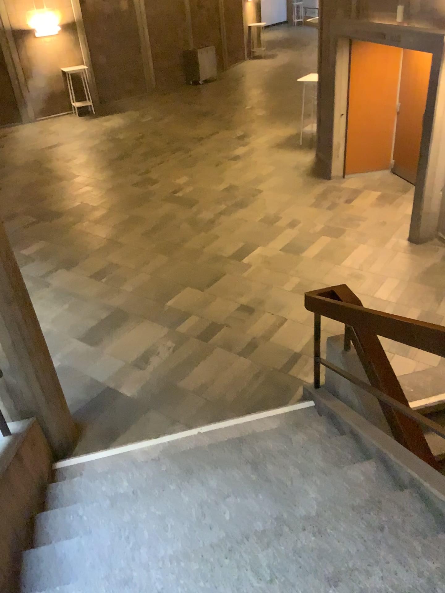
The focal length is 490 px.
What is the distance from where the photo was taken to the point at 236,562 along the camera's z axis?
2.12 metres

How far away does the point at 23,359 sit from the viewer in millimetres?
3117

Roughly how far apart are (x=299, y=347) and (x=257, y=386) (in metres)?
0.63

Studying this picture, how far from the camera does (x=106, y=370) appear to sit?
4.45m

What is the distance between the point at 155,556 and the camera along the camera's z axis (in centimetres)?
226

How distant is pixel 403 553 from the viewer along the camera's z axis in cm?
201

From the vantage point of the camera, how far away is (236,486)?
2734 millimetres

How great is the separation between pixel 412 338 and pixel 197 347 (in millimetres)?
2731

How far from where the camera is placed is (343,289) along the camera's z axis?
331 centimetres

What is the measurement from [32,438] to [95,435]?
688 mm

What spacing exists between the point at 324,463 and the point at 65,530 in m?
1.46

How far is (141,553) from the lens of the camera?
229 cm

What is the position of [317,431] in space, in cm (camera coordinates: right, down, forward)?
(63, 92, 322)

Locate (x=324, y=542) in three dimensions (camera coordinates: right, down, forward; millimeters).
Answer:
(448, 1097, 2143)

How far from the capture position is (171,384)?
424 cm

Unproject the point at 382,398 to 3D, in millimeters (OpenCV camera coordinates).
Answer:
(1001, 675, 3064)

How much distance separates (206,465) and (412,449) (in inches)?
48.4

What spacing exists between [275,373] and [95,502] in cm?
190
